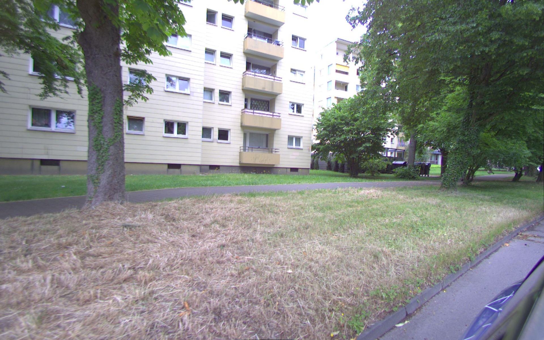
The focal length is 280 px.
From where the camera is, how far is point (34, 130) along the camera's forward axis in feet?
46.1

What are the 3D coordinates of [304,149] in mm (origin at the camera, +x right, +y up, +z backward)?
(2977, 1373, -23373)

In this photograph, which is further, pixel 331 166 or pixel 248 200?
pixel 331 166

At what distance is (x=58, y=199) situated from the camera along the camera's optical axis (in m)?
7.51

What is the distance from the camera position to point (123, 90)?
5.46m

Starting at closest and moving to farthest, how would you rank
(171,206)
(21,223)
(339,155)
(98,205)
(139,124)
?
(21,223)
(98,205)
(171,206)
(139,124)
(339,155)

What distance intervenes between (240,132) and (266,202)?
14518 mm

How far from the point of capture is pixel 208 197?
7.88 m

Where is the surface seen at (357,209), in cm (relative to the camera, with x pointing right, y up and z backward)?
(201, -93, -638)

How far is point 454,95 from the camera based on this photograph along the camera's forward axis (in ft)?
52.8

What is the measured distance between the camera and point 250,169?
21.2m

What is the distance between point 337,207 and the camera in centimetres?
671

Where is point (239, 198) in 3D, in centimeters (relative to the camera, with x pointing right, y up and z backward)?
(-77, -81, -747)

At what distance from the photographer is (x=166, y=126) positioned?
800 inches

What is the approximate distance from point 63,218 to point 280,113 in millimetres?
18081

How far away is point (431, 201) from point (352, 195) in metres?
2.27

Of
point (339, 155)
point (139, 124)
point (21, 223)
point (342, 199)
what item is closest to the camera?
point (21, 223)

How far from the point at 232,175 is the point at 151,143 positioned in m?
5.09

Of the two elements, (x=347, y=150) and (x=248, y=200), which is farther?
(x=347, y=150)

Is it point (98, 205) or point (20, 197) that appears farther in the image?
point (20, 197)

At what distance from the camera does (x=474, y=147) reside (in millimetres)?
13547

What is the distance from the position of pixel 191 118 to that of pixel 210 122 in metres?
2.17

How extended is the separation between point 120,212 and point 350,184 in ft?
38.3
